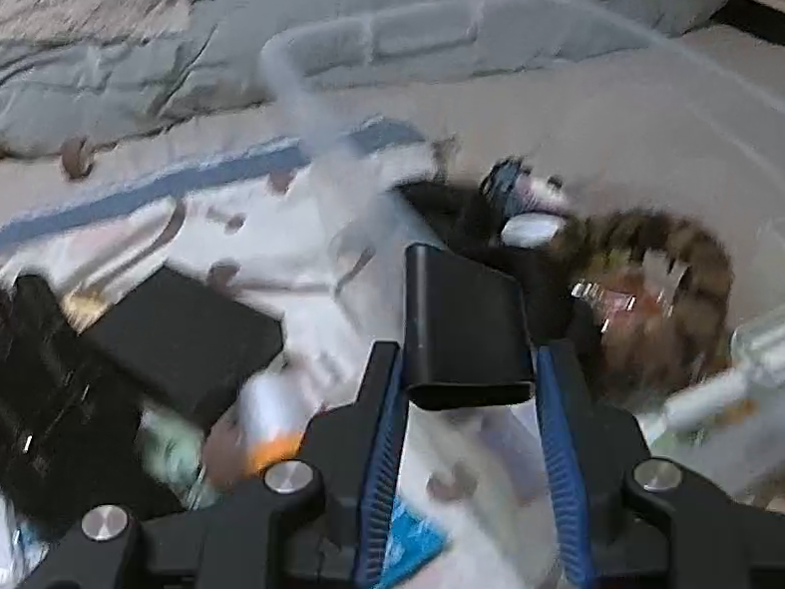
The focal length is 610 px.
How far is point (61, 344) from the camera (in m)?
0.315
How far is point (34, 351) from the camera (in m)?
0.309
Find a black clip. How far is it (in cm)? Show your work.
Pixel: (464, 325)
Endpoints: (404, 327), (526, 327)
Apparent size = 526 - 404 = 122 px
Real size ≈ 2.5 cm
Distance from the camera = focal length × real size / apparent size = 610 × 2.5 / 122 = 12.5 cm
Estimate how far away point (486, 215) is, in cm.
39.3
